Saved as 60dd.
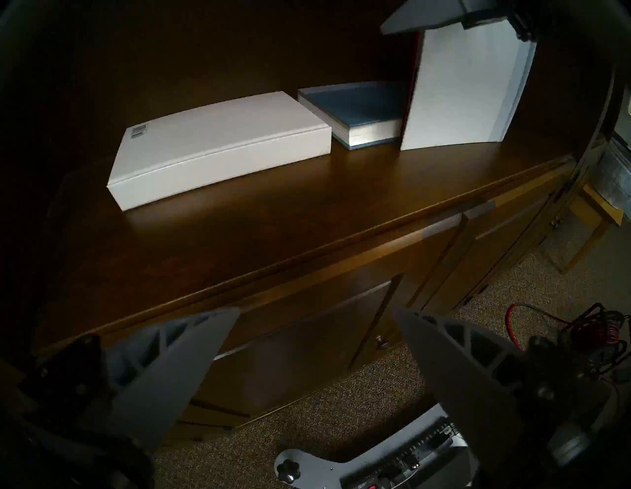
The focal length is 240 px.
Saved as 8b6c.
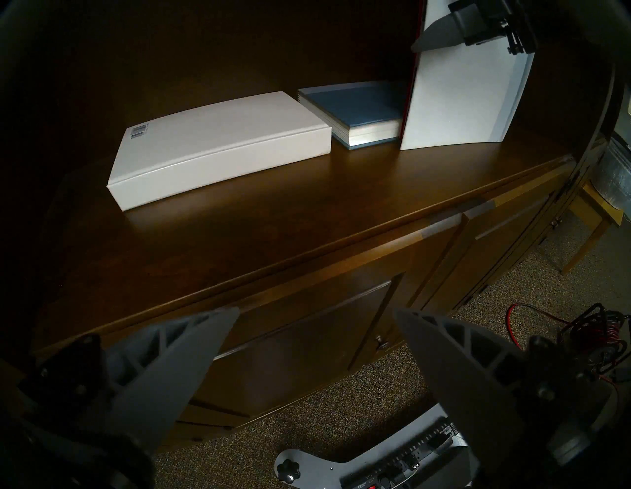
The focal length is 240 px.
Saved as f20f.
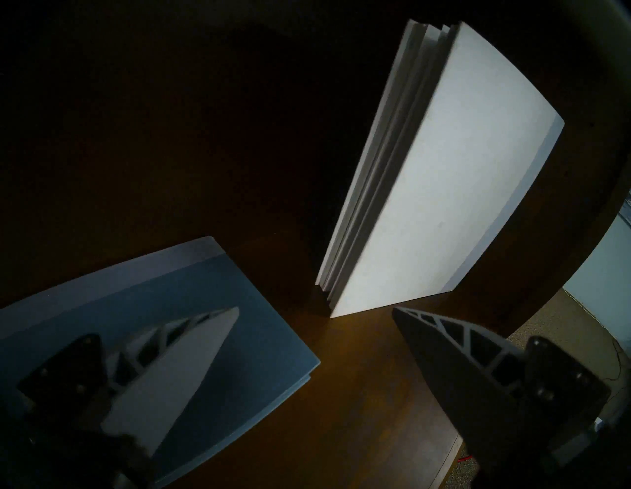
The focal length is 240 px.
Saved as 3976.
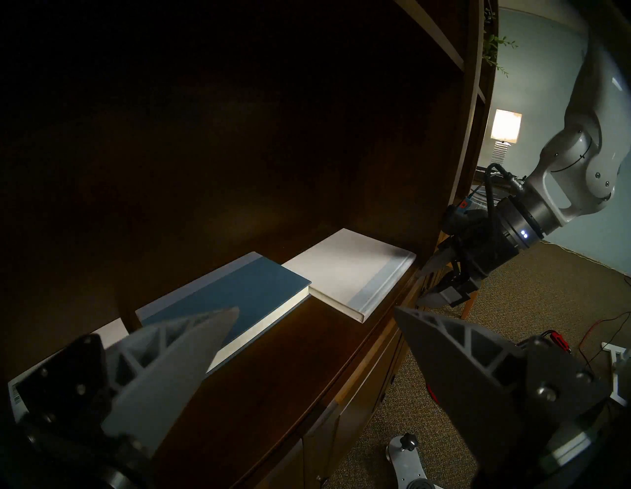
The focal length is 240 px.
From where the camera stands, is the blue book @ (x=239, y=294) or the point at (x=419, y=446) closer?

The blue book @ (x=239, y=294)

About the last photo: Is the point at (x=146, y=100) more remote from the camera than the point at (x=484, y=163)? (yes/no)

No

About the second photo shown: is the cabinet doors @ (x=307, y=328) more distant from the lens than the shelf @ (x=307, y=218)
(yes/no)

Yes

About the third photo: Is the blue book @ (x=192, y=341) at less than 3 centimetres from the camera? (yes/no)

No

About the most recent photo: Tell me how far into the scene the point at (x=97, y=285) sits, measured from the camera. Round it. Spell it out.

Twenty-eight centimetres

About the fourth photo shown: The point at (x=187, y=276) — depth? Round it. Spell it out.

Forty centimetres

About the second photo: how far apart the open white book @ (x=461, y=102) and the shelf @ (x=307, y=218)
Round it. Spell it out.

Twenty-four centimetres

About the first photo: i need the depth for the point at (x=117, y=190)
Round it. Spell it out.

Twenty centimetres

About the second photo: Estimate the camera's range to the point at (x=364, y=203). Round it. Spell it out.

Twenty-three centimetres

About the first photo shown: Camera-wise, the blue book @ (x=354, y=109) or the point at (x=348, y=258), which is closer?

The point at (x=348, y=258)

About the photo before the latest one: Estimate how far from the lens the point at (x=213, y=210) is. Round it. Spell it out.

Twenty-two centimetres

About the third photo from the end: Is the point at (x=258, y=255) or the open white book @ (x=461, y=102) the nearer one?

The point at (x=258, y=255)

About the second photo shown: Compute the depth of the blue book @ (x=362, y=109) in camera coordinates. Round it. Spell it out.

Thirty centimetres

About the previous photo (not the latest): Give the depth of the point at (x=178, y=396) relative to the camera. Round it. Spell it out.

Seven centimetres

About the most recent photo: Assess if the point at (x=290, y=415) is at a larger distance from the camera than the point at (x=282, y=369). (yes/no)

No

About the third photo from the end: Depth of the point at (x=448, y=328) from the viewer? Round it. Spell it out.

Eight centimetres

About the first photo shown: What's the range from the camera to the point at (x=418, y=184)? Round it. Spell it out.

Twenty-five centimetres

